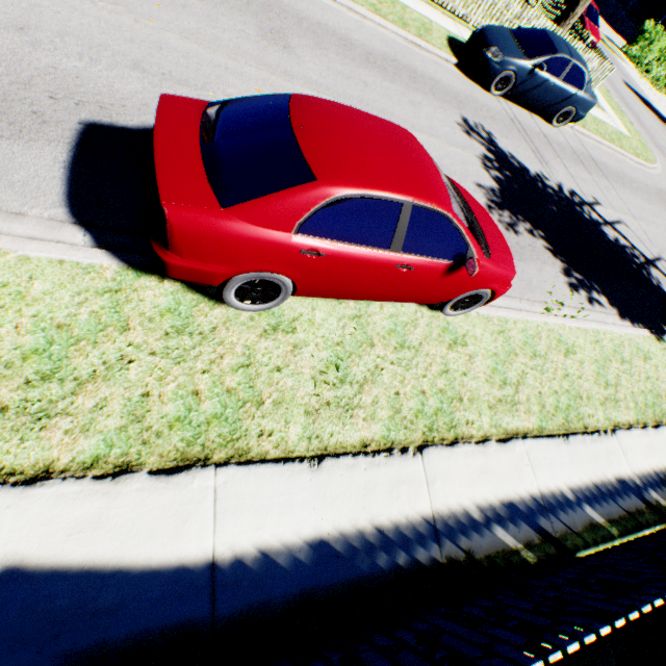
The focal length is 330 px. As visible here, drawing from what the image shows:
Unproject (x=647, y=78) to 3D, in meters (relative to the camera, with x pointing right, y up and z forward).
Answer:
(27.93, 22.58, 29.55)

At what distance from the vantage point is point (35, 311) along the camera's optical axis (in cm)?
286

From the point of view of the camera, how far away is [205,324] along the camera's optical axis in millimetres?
3424

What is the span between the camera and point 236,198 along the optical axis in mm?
2695

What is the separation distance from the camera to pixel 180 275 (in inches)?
118

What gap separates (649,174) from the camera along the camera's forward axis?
14.7 m

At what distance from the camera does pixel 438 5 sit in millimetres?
12227

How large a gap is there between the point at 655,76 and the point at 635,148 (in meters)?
26.9

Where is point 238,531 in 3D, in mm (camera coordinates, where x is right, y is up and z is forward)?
(-791, -1665, 2797)

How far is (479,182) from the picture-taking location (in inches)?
297

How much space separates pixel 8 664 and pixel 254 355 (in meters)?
2.58

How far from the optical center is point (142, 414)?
286 cm

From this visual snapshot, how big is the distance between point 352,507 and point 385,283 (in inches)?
92.6

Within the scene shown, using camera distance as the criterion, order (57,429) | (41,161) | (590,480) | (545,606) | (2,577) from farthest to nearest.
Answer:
(590,480)
(41,161)
(545,606)
(57,429)
(2,577)

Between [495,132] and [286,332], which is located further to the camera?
[495,132]

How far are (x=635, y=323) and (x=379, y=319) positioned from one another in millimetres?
7354

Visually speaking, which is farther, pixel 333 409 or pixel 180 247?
pixel 333 409

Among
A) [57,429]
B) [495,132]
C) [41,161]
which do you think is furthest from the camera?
[495,132]

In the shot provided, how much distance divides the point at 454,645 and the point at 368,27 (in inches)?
476

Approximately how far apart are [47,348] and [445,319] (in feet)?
15.2

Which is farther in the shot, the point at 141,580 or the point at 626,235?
the point at 626,235

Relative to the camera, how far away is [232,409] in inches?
125

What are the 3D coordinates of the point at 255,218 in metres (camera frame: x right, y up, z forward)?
(-0.64, 0.95, 2.74)
